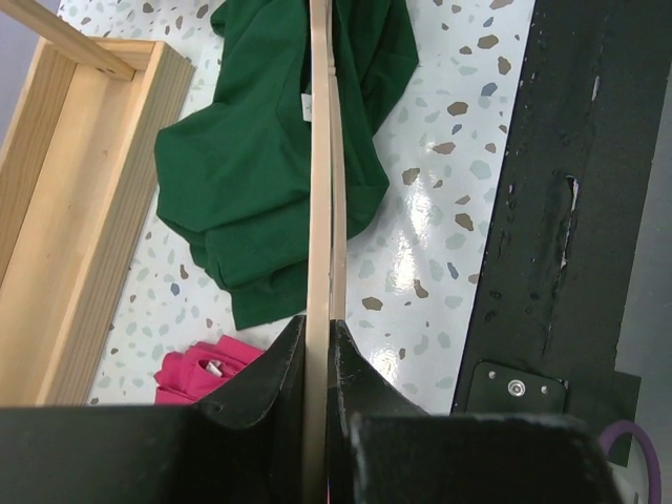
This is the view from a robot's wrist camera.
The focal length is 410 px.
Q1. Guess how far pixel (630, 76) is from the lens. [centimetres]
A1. Pixel (630, 76) sits about 34.0 cm away.

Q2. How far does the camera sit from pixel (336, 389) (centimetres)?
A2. Around 8.2 cm.

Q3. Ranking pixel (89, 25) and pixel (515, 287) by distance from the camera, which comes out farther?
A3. Farther: pixel (89, 25)

